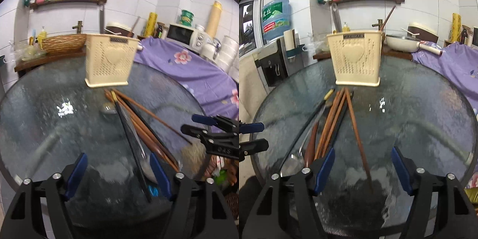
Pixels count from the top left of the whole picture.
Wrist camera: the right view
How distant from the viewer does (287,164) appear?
0.464 feet

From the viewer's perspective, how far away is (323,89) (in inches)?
12.81

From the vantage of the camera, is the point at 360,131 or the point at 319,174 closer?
the point at 319,174

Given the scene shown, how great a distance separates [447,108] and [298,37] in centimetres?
118.1

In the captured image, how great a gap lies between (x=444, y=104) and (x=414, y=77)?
172 mm

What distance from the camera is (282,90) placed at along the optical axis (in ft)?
1.205

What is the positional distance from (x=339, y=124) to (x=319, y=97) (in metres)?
0.129

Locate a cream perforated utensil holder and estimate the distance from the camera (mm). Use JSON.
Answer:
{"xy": [356, 58], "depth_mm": 267}

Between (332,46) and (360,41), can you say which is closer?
(360,41)

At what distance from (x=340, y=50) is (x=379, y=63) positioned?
0.362 ft

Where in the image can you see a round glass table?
[418, 110]

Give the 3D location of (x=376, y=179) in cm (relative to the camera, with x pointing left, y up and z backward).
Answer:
(-2.4, -8.3, -13.9)

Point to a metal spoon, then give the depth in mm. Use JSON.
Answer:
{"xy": [293, 163], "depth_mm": 146}

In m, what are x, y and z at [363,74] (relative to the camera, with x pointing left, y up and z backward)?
(-0.013, 0.126, -0.299)

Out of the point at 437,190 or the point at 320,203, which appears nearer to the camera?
the point at 437,190

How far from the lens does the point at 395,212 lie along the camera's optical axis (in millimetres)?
102

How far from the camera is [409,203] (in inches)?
4.22

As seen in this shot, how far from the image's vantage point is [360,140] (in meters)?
0.186

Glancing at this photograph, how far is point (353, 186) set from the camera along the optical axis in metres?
0.134

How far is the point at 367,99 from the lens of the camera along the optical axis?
0.273 m

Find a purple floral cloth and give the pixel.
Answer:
(473, 73)

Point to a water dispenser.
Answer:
[272,60]

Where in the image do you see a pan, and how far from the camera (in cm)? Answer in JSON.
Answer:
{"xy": [401, 44], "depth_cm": 63.5}
